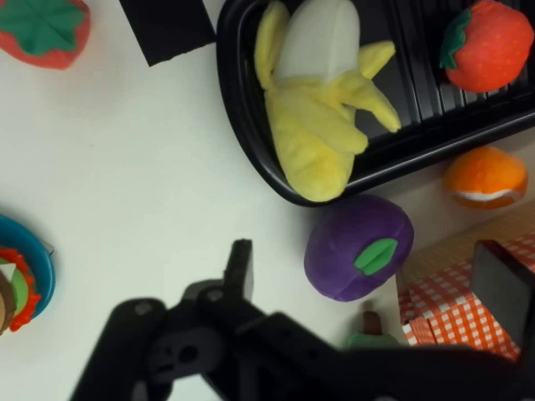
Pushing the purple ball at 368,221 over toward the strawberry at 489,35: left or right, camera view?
right

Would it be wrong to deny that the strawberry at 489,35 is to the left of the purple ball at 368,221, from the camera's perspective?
no

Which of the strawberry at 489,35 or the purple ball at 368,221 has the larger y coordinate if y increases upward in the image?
the strawberry

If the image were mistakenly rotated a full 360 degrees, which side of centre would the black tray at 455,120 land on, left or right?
right

